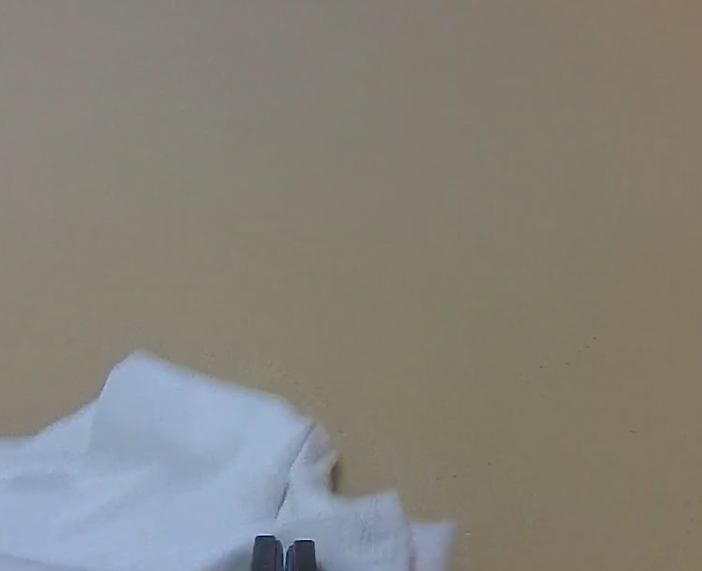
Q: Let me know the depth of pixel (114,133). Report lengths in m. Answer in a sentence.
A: The depth of pixel (114,133) is 0.517 metres.
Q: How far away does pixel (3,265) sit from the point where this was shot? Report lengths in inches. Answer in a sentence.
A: In camera coordinates, pixel (3,265) has a depth of 15.7 inches.
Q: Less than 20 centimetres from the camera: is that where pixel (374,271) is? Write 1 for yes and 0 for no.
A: 0
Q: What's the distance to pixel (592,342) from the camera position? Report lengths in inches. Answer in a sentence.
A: The range from the camera to pixel (592,342) is 10.9 inches.
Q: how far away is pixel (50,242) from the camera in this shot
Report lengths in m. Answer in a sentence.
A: From the lens, pixel (50,242) is about 0.407 metres away.
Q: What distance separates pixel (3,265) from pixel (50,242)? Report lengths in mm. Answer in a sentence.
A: Between pixel (3,265) and pixel (50,242), the distance is 34 millimetres.
